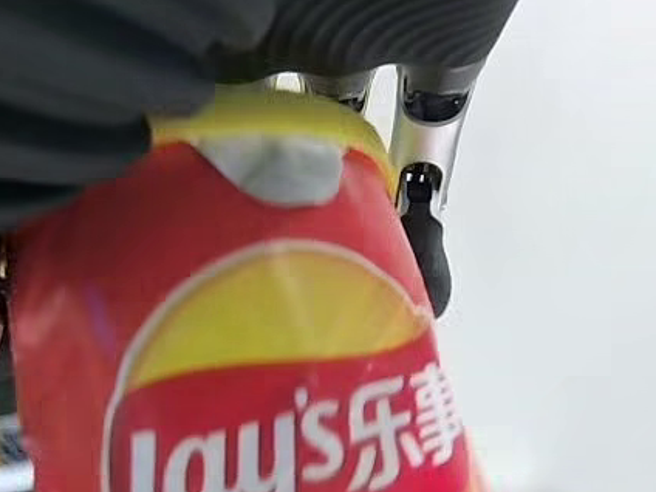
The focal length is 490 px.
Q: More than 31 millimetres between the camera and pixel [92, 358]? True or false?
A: true
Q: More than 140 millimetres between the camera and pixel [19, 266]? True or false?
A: false
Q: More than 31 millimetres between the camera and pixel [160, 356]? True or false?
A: true
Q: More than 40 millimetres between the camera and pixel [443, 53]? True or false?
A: true
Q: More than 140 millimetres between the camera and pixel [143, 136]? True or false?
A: false
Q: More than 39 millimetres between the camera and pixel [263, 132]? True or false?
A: true
